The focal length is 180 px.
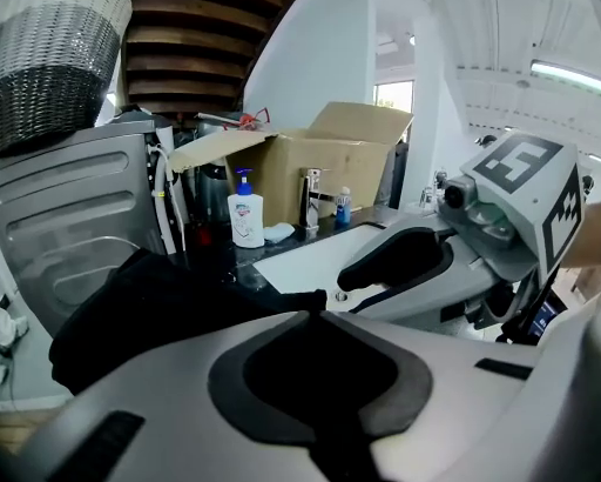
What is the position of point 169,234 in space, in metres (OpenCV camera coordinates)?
(-0.365, -0.012, 0.440)

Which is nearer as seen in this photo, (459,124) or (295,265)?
(295,265)

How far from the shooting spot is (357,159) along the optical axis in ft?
1.85

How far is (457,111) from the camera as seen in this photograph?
2.51 m

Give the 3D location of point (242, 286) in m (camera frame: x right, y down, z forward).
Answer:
(-0.093, 0.073, 0.277)

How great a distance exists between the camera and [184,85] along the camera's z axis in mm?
1251

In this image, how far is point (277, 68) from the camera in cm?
121.6

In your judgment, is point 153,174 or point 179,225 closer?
point 153,174

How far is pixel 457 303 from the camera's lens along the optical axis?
82 millimetres

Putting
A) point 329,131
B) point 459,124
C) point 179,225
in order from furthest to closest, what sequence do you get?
point 459,124 → point 329,131 → point 179,225

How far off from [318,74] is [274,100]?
0.60 m

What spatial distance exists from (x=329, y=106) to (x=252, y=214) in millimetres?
1006

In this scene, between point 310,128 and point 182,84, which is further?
point 182,84

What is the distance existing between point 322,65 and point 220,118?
0.81m

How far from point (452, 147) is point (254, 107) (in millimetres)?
5025

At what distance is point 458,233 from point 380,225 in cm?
49.5

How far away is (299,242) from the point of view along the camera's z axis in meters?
0.44

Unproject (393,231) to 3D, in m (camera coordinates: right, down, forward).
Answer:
(0.088, -0.009, 0.155)

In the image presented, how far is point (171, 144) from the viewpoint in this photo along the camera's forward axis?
972 millimetres

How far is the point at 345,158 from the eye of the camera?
1.735ft

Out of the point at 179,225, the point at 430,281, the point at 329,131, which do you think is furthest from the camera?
the point at 329,131

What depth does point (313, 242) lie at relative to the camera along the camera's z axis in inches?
18.27

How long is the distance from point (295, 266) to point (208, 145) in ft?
1.33
